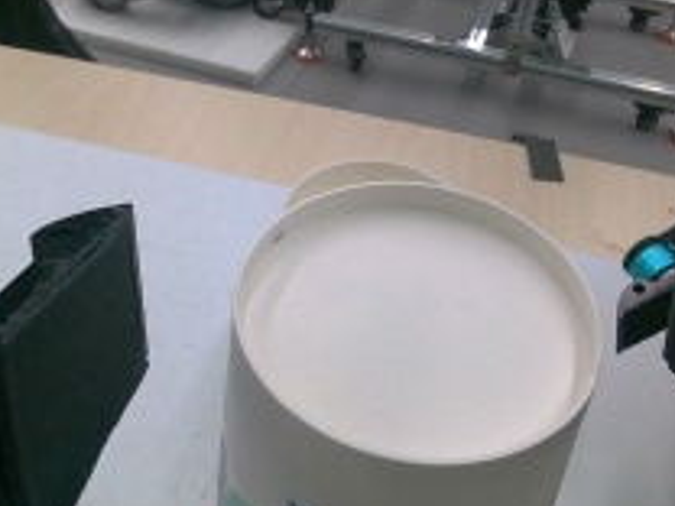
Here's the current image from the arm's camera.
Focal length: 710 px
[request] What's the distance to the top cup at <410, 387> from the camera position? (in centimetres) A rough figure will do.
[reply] Roughly 10 centimetres
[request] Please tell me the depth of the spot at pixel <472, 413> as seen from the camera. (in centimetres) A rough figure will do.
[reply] Roughly 10 centimetres
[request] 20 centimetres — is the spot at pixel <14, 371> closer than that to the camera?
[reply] Yep
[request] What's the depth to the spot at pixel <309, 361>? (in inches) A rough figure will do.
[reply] Roughly 4 inches
